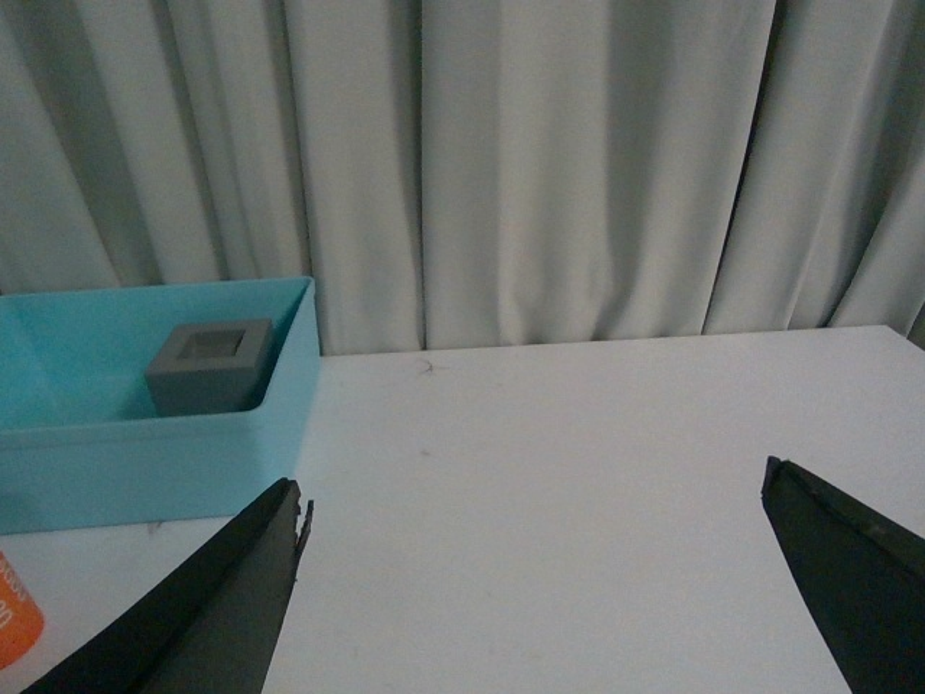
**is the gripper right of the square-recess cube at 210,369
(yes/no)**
Yes.

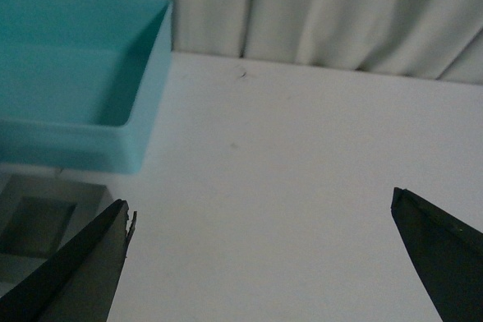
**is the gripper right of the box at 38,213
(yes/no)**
Yes.

